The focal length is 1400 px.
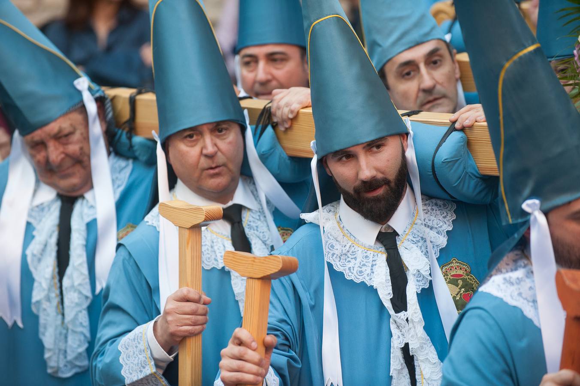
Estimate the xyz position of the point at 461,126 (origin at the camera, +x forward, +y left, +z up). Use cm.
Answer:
(566, -69, 27)

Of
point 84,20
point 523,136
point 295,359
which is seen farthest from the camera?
point 84,20

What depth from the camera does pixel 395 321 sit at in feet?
18.2

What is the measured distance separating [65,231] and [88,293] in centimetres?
43

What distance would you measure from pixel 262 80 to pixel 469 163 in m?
3.11

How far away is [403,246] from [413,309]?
393 mm

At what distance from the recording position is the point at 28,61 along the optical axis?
7.75 meters

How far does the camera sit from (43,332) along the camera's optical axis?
314 inches

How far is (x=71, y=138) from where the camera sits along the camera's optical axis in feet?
26.2

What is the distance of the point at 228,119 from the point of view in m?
6.70

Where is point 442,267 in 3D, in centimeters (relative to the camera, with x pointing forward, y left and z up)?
(586, -64, -31)

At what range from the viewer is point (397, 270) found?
222 inches

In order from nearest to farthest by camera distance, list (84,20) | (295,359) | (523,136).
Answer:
(523,136), (295,359), (84,20)

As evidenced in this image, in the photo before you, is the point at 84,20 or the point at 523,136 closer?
the point at 523,136

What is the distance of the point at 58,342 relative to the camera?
7.91 metres

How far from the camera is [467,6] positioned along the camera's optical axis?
4.26 m

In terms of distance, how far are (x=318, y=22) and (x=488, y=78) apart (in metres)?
1.44

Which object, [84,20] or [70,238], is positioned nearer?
[70,238]

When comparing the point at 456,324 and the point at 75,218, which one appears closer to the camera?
the point at 456,324

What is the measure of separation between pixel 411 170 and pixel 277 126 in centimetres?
134

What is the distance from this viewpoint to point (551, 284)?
418 centimetres

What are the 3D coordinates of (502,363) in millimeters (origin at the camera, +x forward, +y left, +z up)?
(4219, -640, -514)

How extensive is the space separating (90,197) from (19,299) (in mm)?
718
